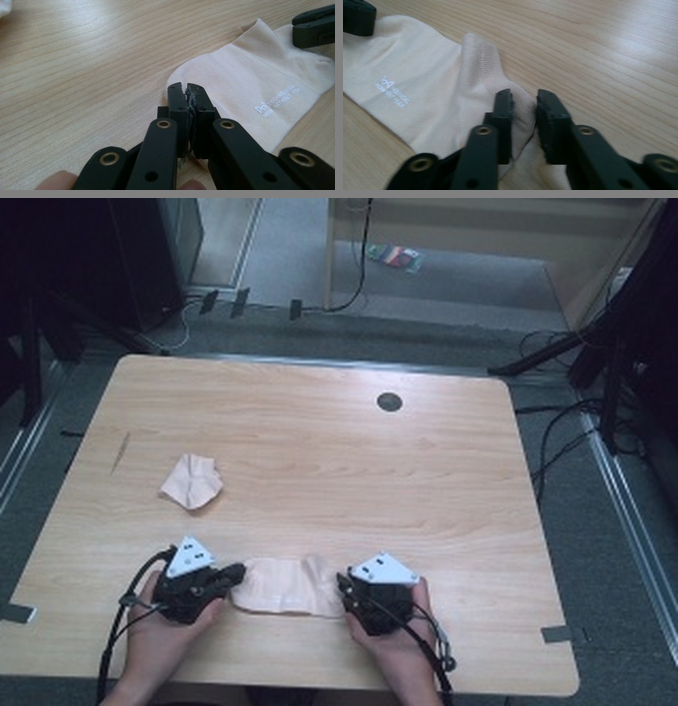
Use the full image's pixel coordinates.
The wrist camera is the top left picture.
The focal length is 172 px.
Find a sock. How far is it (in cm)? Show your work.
Pixel: (244, 79)
Endpoints: (219, 49), (297, 121)
Size in the image = √((297 − 219)² + (121 − 49)²) = 106 px
Physical size ≈ 8.3 cm
Distance = focal length × physical size / size in the image = 172 × 8.3 / 106 = 13.5 cm
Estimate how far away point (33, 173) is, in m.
0.088
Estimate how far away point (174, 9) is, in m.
0.176
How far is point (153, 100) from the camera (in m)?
0.119
